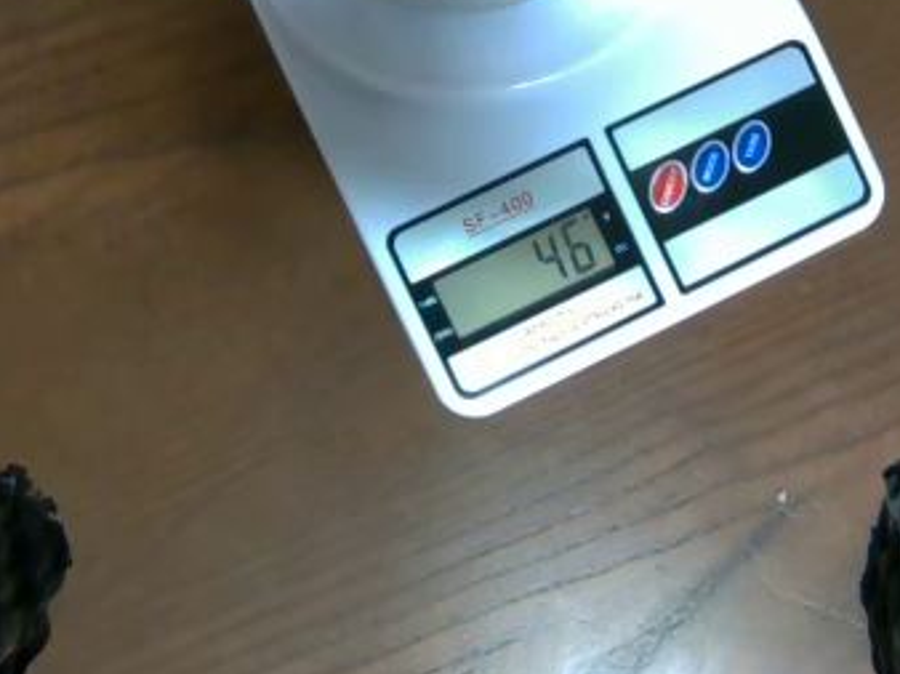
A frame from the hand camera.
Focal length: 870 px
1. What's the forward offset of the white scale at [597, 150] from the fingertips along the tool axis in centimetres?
17.2 centimetres.
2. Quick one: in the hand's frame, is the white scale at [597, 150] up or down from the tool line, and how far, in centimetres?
Down: 2.0 centimetres.
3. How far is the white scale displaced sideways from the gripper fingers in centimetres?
Right: 3.8 centimetres.
